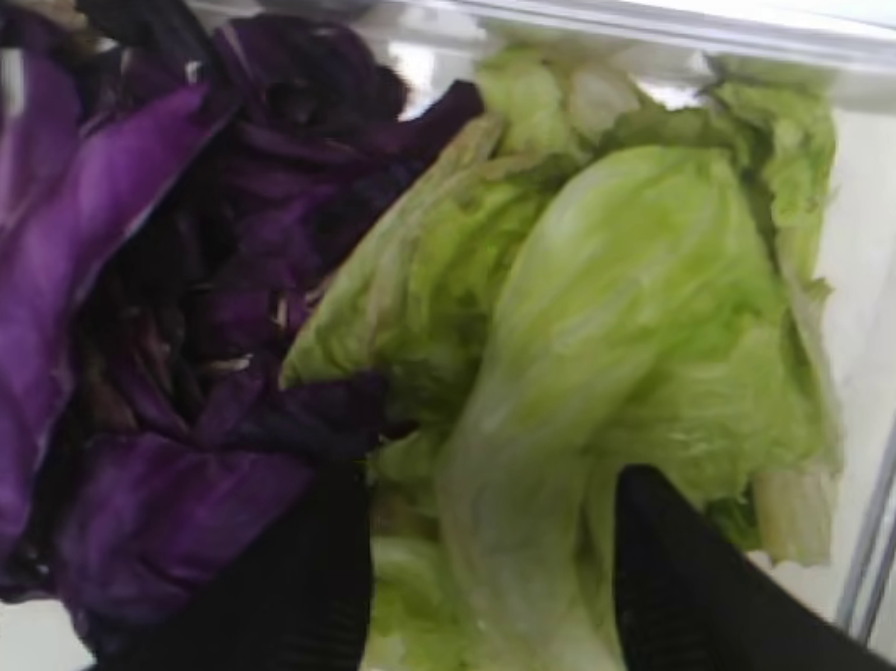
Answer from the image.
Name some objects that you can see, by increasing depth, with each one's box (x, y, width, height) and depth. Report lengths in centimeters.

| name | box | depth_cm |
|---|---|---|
| green lettuce leaf | [598, 103, 155, 65] | 12.4 |
| green lettuce leaf | [597, 318, 227, 190] | 12.7 |
| green lettuce leaf | [282, 116, 283, 306] | 13.5 |
| green lettuce leaf | [713, 82, 131, 483] | 13.6 |
| green lettuce leaf | [706, 493, 56, 59] | 13.7 |
| green lettuce leaf | [476, 47, 176, 118] | 14.2 |
| purple cabbage leaf | [213, 13, 194, 127] | 14.4 |
| purple cabbage leaf | [193, 353, 214, 111] | 14.8 |
| purple cabbage leaf | [52, 434, 261, 205] | 15.0 |

